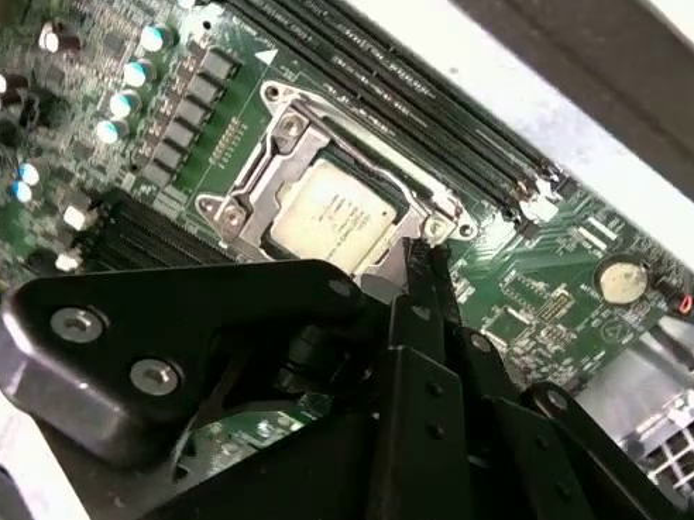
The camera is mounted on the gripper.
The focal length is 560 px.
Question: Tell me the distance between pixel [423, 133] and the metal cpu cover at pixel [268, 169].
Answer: 5.3 centimeters

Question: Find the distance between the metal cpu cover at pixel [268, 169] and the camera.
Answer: 18.9 centimeters

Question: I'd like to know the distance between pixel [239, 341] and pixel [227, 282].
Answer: 1.0 centimeters

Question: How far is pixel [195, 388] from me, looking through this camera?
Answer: 7.3 centimeters

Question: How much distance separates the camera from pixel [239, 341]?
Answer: 9.2 centimeters

